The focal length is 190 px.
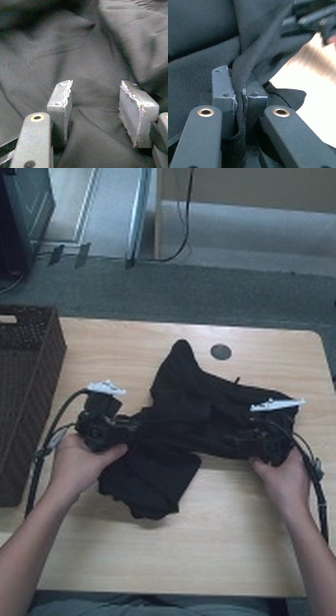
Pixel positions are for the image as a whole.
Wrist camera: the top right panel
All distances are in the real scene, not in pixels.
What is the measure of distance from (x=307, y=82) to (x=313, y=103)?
0.031 m

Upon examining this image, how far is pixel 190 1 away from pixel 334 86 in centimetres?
24.4

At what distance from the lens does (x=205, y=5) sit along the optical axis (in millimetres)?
168

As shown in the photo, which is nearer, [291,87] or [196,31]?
[196,31]

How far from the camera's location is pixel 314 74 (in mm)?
304

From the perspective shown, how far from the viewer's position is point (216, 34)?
0.176 metres

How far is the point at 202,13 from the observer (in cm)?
16.8

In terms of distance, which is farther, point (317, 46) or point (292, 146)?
point (317, 46)

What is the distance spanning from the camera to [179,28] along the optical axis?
0.165 m

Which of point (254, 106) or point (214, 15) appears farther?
point (214, 15)

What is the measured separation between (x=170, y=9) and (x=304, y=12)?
173 millimetres

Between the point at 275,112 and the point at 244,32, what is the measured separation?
0.109 m

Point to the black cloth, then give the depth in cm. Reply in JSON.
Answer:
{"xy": [179, 26], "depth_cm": 16.4}

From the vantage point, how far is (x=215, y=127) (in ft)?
0.216

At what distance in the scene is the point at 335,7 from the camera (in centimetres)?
20.3

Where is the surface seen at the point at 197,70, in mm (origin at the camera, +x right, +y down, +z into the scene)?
(-40, -10, 140)

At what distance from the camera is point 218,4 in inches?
6.75

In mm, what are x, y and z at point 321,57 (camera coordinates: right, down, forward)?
(106, -42, 332)
